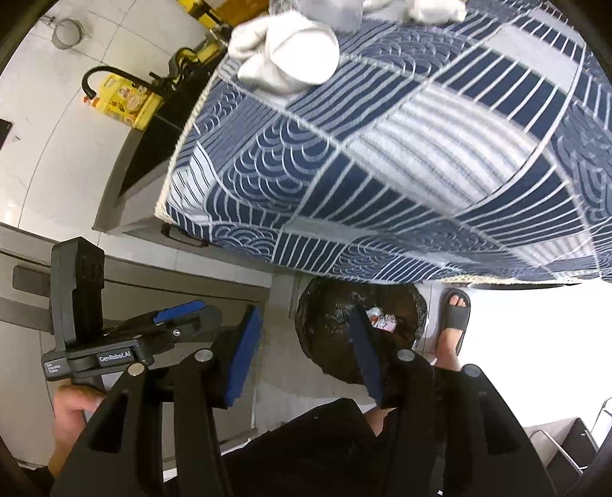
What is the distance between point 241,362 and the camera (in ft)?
0.271

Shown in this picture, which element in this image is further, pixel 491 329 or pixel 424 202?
pixel 491 329

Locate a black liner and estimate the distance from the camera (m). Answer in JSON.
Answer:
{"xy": [325, 337], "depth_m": 0.499}

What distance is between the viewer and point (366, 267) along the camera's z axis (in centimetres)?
30.4

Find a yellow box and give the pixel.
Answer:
[125,101]

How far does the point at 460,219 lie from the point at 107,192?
0.790m

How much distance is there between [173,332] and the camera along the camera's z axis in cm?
13.7

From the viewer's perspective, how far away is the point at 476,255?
0.176m

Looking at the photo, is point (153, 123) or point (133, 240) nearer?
point (153, 123)

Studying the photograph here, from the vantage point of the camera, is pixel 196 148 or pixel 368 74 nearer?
pixel 368 74

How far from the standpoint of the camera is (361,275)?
1.059ft

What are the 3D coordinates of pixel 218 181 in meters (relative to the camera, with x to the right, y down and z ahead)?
(-0.069, -0.054, 0.173)

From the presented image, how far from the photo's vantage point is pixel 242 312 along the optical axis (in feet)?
3.415

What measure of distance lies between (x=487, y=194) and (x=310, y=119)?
11.4 cm

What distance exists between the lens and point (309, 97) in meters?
0.146

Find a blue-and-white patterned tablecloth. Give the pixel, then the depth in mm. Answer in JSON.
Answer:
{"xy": [420, 152], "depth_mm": 96}

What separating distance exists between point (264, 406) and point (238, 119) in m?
1.314

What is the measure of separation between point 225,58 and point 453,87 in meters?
0.385

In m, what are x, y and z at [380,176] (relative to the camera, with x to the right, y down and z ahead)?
(0.037, -0.036, 0.109)

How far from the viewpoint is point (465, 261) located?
22.8 centimetres
